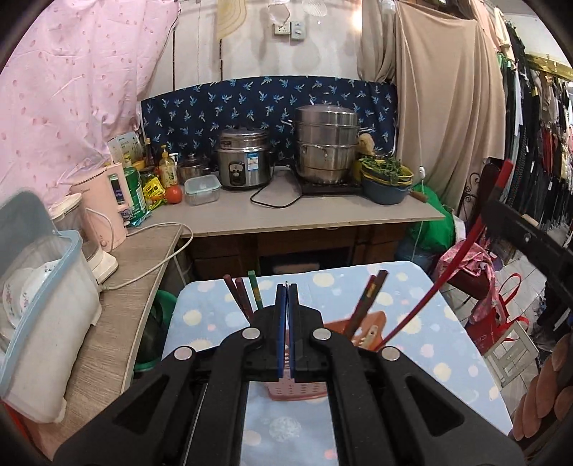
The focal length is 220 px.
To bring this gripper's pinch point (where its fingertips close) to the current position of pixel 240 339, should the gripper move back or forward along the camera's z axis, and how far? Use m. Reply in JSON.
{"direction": "back", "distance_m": 0.057}

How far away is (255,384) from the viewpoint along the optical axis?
322mm

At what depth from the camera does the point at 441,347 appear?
0.342 metres

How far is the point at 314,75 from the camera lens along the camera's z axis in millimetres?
937

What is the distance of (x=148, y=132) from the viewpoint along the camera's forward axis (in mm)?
968

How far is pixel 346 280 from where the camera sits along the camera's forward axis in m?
0.542

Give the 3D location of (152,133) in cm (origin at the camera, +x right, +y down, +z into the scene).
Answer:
(-75.5, -55.7, 97.7)

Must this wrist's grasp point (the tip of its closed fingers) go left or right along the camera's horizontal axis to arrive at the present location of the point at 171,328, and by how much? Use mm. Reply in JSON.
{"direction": "left", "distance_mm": 264}

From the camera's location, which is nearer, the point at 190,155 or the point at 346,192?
the point at 346,192

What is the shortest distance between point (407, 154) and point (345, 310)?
3.392 ft

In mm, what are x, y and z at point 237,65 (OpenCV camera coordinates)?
(-275, -926, 938)

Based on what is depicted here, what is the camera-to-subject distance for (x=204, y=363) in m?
0.066

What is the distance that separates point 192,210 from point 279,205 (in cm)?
34.1

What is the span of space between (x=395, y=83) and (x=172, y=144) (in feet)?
4.361

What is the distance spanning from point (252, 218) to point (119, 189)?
48.0 cm

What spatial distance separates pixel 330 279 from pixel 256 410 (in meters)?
0.365

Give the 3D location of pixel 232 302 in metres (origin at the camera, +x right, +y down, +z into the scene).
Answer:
(-0.128, 0.165, 0.491)

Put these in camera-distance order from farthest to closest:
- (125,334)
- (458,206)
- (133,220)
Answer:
(458,206) > (133,220) > (125,334)

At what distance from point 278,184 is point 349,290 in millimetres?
660

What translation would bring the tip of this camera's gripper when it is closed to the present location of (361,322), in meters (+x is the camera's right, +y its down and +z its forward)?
(0.100, 0.086, 0.137)

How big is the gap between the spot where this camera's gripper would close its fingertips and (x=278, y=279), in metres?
0.432

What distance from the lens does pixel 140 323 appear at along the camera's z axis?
0.341 metres

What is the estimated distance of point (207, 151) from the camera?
3.665ft

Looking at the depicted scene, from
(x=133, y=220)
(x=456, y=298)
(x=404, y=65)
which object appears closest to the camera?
(x=133, y=220)

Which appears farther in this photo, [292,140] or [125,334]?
[292,140]

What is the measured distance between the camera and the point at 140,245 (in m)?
0.565

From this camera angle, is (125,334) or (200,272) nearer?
(125,334)
